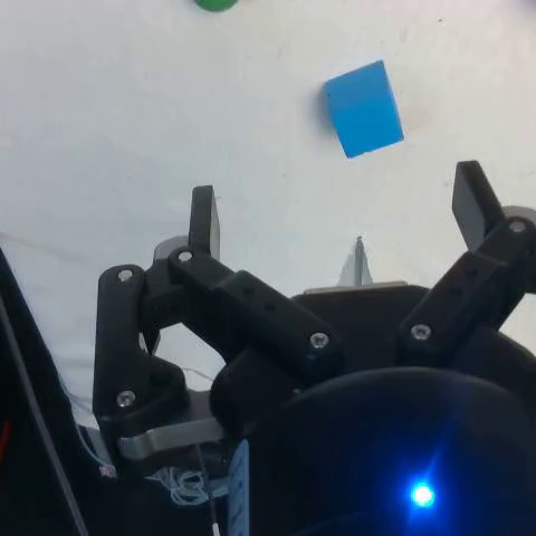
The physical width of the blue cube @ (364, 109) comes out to 0.050 m.
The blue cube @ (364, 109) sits 0.539 m from the camera.
